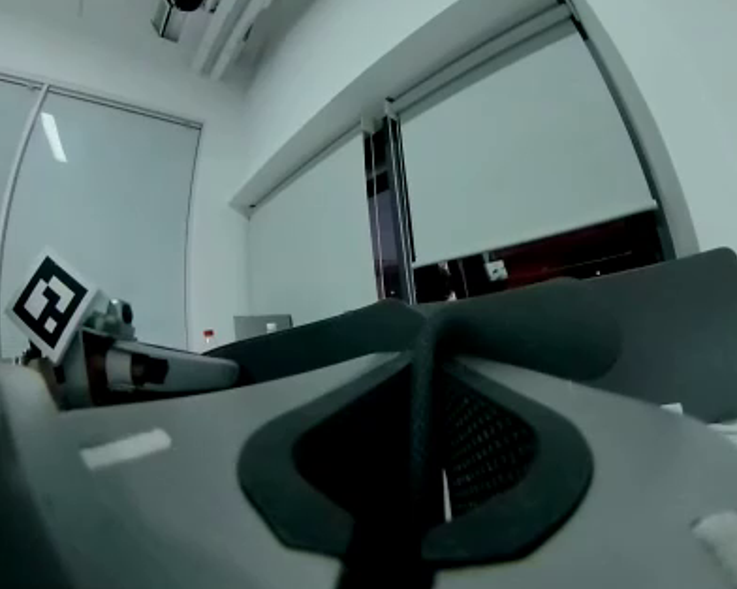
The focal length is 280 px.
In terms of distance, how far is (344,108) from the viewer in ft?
3.084

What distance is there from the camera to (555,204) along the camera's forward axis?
55.0cm

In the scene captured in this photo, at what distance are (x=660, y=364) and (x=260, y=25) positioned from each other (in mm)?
2911

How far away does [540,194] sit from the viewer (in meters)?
0.573

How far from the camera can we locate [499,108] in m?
0.615

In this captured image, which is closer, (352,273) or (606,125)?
(606,125)

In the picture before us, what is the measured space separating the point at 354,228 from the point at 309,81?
2.346ft

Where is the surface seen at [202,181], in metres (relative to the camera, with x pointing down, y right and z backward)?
(-0.699, -1.163, -1.759)

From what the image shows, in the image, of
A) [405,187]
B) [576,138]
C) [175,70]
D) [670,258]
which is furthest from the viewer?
[175,70]

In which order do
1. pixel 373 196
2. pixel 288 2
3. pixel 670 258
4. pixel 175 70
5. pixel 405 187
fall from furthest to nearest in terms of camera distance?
1. pixel 175 70
2. pixel 288 2
3. pixel 373 196
4. pixel 405 187
5. pixel 670 258

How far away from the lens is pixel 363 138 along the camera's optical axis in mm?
998

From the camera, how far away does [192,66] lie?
1.576 m

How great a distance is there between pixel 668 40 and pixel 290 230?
1555mm

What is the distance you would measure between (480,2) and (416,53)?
10.03 inches

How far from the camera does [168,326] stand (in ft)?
5.469

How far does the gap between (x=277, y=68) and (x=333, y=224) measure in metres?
1.156

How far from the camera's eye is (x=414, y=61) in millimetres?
694

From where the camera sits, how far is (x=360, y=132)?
100.7 cm

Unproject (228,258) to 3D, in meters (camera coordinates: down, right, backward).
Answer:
(-0.205, -0.941, -1.872)

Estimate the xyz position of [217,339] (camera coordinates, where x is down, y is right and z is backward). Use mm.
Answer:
(310, -950, -1797)

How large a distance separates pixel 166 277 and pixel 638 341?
83.55 inches

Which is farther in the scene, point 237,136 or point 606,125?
point 237,136

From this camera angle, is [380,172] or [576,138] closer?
[576,138]
